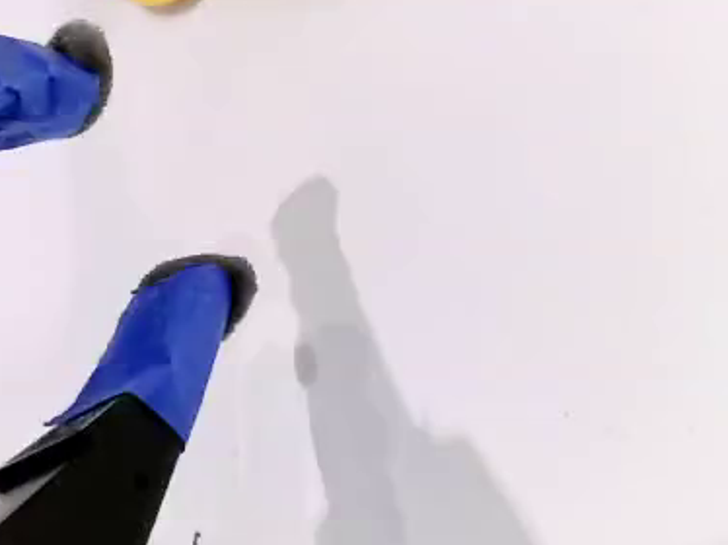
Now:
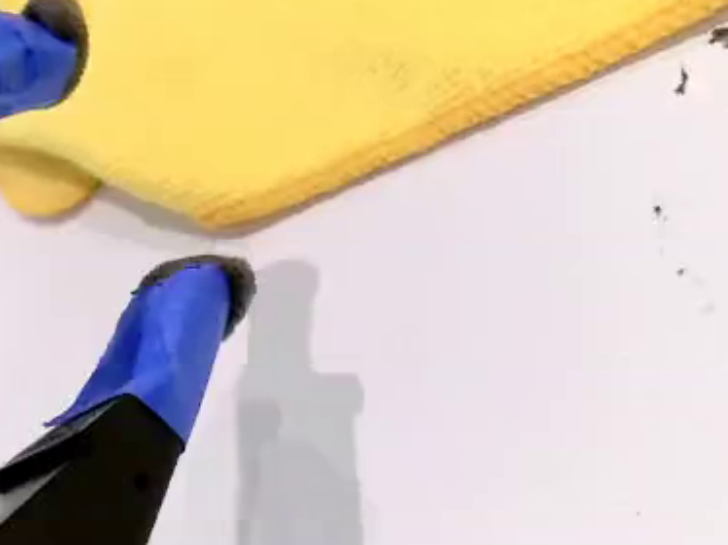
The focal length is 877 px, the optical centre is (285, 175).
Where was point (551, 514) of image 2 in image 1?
out of view
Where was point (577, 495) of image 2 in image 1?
out of view
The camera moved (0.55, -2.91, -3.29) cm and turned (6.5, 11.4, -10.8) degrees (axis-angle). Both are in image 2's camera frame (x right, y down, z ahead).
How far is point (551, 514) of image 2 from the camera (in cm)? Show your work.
In image 1: out of view, so can't triangulate
Estimated depth ≈ 12.0 cm
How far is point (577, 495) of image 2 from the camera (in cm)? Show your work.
In image 1: out of view, so can't triangulate
Estimated depth ≈ 11.9 cm
